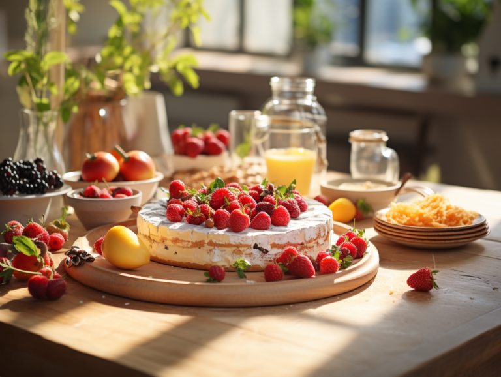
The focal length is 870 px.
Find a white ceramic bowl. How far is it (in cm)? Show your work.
Position in the image: (370, 195)
Opposite edges: (320, 190), (432, 192)
Apparent size = sqrt((432 - 320)^2 + (192 - 190)^2) = 112 px
Real size ≈ 16.4 cm
Depth = focal length * real size / apparent size = 870 * 16.4 / 112 = 127.4 cm
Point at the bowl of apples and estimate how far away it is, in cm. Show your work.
Position in the image: (117, 171)
Opposite edges: (64, 174), (163, 175)
Apparent size = sqrt((163 - 64)^2 + (175 - 174)^2) = 99 px
Real size ≈ 14.5 cm
Depth = focal length * real size / apparent size = 870 * 14.5 / 99 = 127.4 cm
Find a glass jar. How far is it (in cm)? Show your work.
Position in the image: (299, 109)
Opposite edges: (280, 77), (324, 179)
Apparent size = sqrt((324 - 280)^2 + (179 - 77)^2) = 111 px
Real size ≈ 18.3 cm
Depth = focal length * real size / apparent size = 870 * 18.3 / 111 = 143.4 cm
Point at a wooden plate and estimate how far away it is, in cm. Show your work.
Position in the image: (214, 293)
Opposite edges: (68, 272), (371, 278)
Apparent size = sqrt((371 - 68)^2 + (278 - 272)^2) = 303 px
Real size ≈ 34.1 cm
Depth = focal length * real size / apparent size = 870 * 34.1 / 303 = 97.9 cm
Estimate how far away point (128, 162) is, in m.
1.281
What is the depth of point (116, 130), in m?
1.436
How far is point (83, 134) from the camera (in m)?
1.430
